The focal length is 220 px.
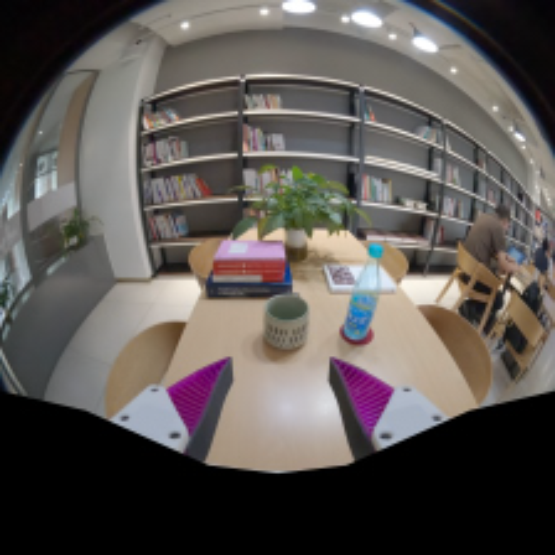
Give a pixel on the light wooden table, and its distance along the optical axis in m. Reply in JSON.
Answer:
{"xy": [273, 397], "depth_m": 0.355}

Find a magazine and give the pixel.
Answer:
[360, 276]

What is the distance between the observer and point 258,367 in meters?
0.42

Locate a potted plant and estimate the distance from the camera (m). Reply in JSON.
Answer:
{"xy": [303, 199], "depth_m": 0.718}

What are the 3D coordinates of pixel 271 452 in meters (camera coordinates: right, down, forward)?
(-0.011, 0.278, 0.257)

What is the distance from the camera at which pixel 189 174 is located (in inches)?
72.99

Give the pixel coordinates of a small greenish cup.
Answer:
(288, 320)

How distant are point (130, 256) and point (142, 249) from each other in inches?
8.37

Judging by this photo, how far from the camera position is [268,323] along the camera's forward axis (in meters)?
0.44

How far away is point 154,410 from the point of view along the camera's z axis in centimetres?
7.7

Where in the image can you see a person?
(489, 241)

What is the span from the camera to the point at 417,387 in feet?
1.11

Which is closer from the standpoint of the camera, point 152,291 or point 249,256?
point 249,256

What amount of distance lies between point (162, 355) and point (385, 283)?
0.76 meters

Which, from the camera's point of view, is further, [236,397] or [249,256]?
[249,256]

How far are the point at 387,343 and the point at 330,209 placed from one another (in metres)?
0.45

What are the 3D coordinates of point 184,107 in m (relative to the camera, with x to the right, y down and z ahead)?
(-0.995, -1.791, 1.573)

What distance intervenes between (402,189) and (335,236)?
163.1cm

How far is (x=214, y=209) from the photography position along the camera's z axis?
7.192 feet

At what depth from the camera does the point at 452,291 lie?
2.00 m

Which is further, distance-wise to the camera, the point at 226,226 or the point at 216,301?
the point at 226,226

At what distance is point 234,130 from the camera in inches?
69.11
